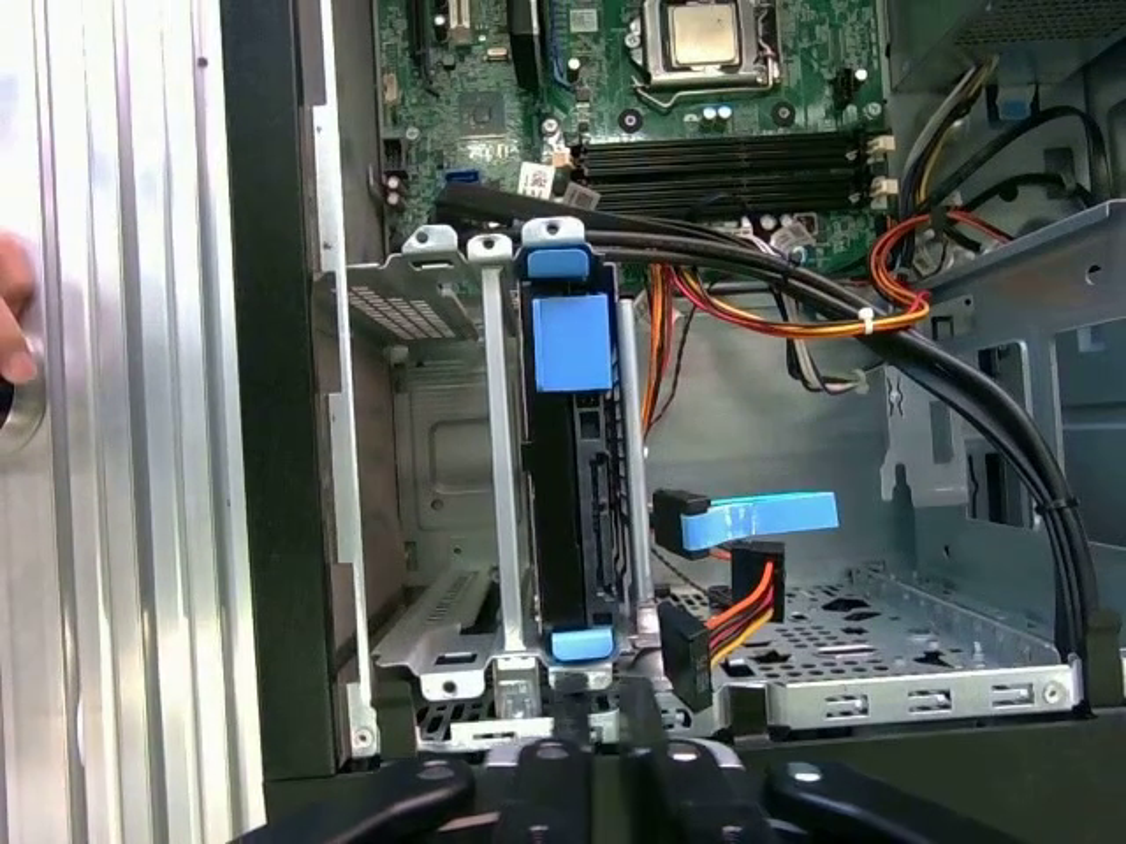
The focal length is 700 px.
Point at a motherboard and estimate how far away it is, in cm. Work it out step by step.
Position in the image: (722, 113)
Edges: (382, 136), (882, 136)
Apparent span = 882 - 382 = 500 px
Physical span: about 23.5 cm
Distance = focal length * physical span / apparent span = 700 * 23.5 / 500 = 32.9 cm
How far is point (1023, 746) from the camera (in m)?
0.176
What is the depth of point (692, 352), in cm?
35.0
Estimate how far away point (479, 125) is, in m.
0.334
